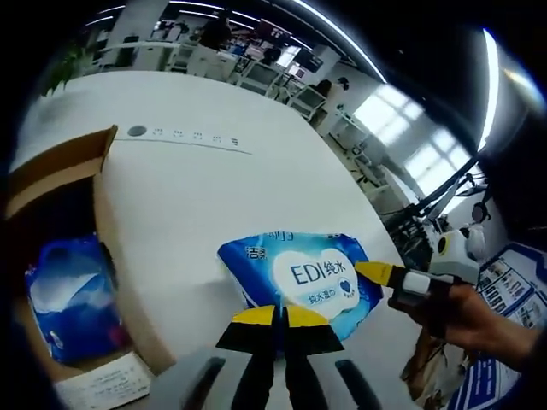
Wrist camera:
1. What distance is the blue wipes pack near <302, 277> from the camera at in centimetres? Round it. Number only.
14
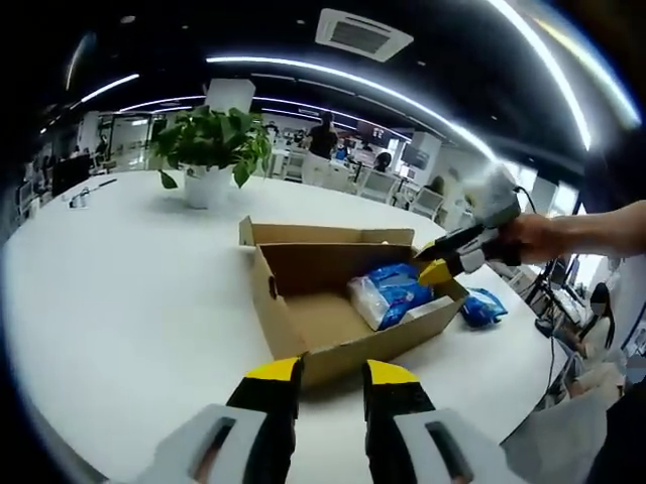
2. What distance is the potted plant near <209, 153> from the camera at in centimetres? Round it. Number only.
39
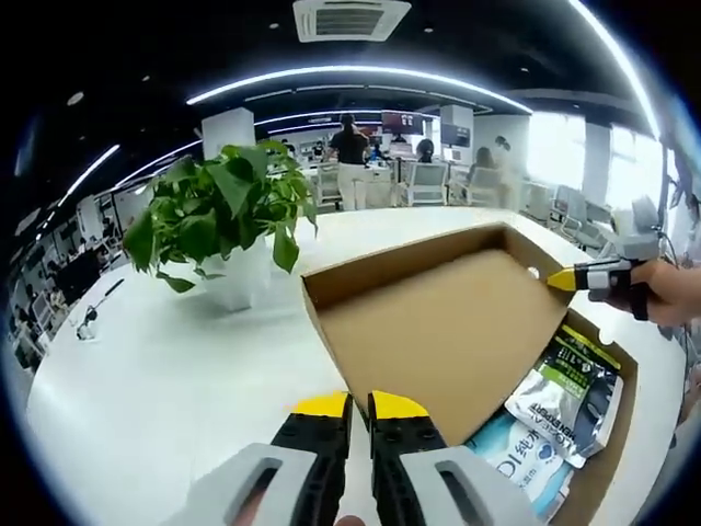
3. What distance is point <417, 164> from the camera at in centimetres? Round it. Number only.
215
